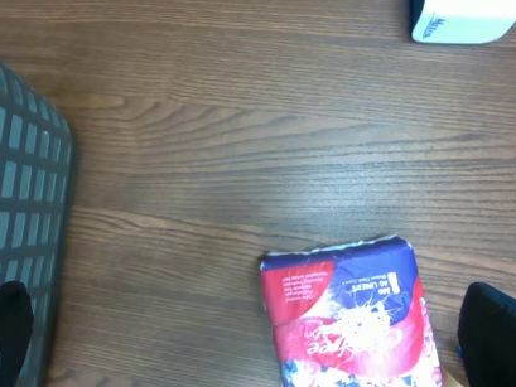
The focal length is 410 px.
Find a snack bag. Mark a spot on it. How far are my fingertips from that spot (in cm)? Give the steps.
Where the fingertips would meet: pixel (234, 305), depth ≈ 9.5 cm
Snack bag: pixel (345, 303), depth ≈ 34.2 cm
Forward = object depth - fingertip depth = 34.2 - 9.5 = 24.7 cm
Right of the fingertips ≈ 9.0 cm
Down from the fingertips ≈ 8.5 cm
Distance = √(forward² + right² + down²) = √(24.7² + 9.0² + 8.5²) = 27.6 cm
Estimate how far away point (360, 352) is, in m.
0.335
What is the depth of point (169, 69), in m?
0.452
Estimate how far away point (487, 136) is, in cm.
41.0
